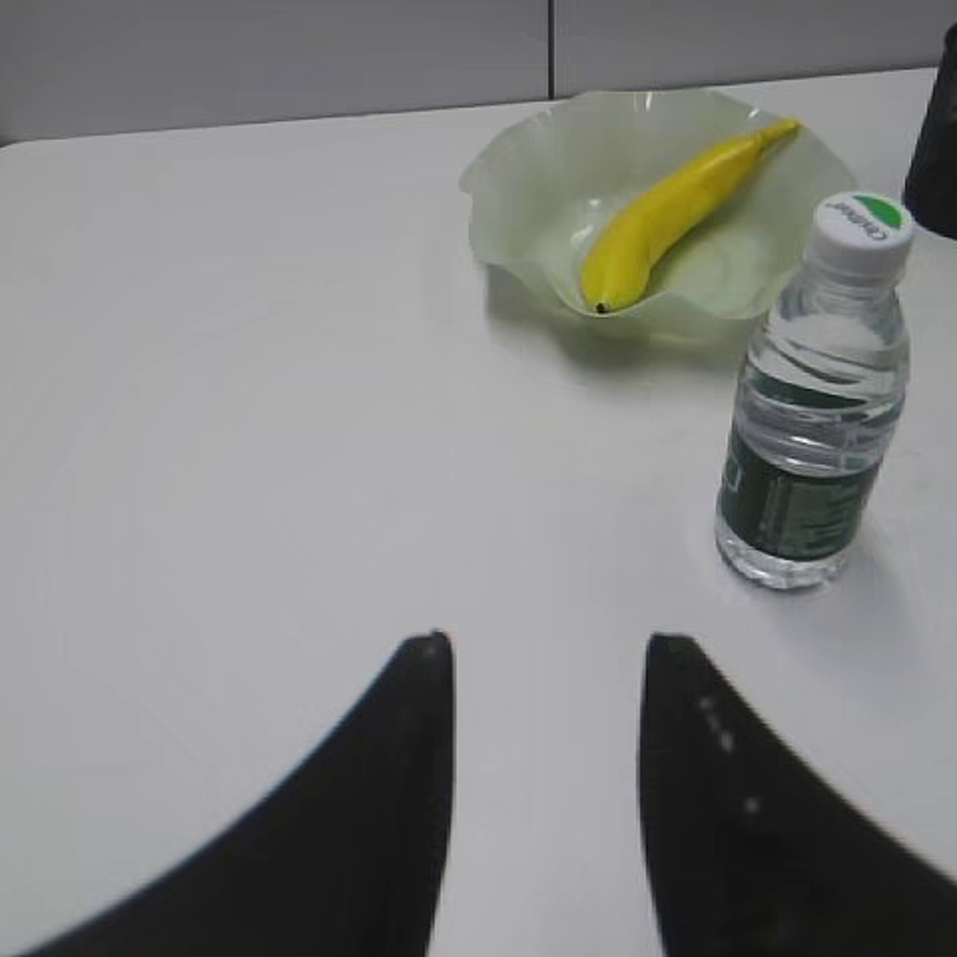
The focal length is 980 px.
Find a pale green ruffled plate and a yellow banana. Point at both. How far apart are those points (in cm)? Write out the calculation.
Pale green ruffled plate: pixel (513, 222), depth ≈ 57.1 cm
Yellow banana: pixel (682, 206), depth ≈ 55.0 cm
Offset across the image ≈ 9.5 cm
Depth offset = 57.1 - 55.0 = 2.1 cm
Total distance = √(offset across the image² + depth offset²) = √(9.5² + 2.1²) = 9.7 cm
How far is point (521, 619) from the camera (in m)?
0.41
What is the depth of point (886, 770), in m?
0.36
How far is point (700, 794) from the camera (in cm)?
8.6
